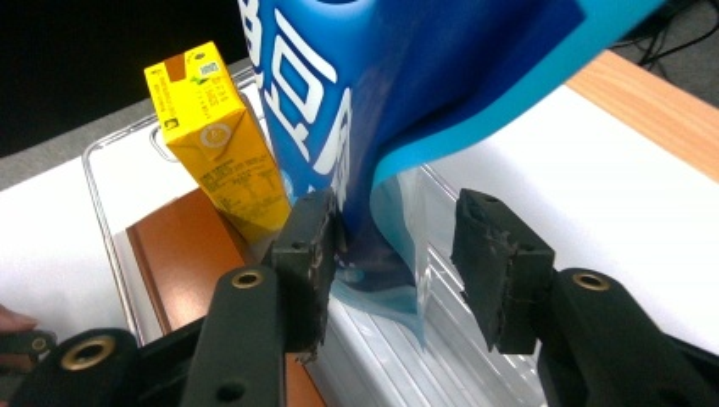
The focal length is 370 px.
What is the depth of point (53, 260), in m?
0.274
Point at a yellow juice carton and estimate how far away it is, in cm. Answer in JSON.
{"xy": [212, 138], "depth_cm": 17.4}
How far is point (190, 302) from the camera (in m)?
0.178
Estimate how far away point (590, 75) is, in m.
0.339
